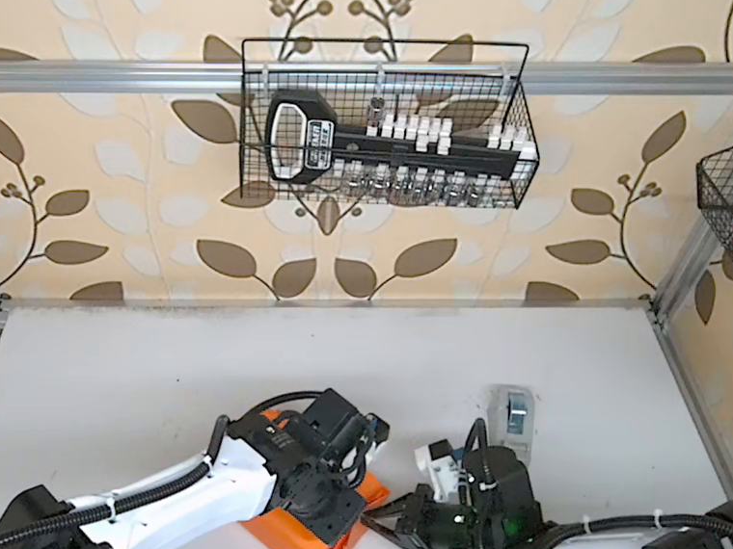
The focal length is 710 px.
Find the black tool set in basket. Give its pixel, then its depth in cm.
(303, 143), 86.1 cm
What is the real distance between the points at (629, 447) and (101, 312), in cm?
86.7
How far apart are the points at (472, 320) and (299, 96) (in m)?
0.548
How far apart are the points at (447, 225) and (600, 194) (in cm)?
23.3
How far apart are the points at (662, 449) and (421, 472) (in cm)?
41.2
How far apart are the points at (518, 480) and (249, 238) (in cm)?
60.7
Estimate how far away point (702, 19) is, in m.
0.889
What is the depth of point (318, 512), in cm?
74.5
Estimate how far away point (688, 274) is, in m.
1.184
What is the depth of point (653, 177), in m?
1.063
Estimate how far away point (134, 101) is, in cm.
97.5
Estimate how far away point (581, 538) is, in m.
0.652
